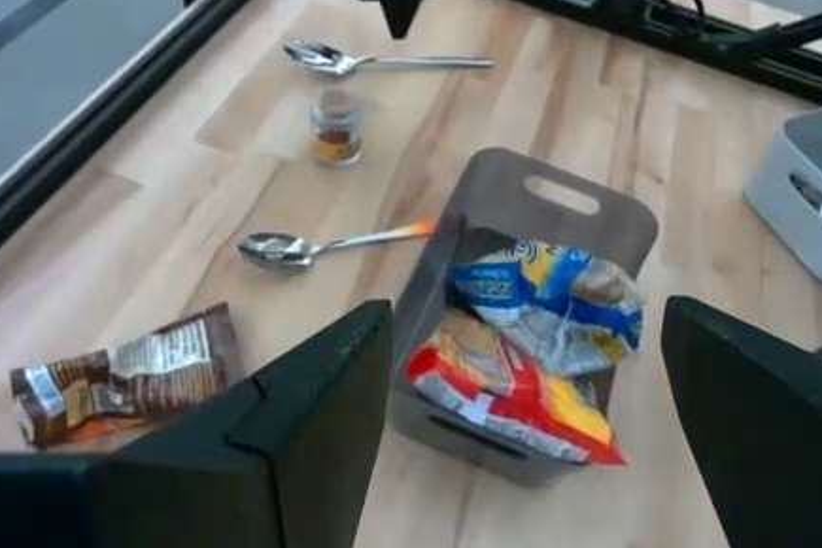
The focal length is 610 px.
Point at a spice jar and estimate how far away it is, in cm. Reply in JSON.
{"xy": [339, 112], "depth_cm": 46.7}
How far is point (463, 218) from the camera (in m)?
0.476
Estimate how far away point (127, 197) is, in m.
0.451
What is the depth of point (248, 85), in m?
0.544
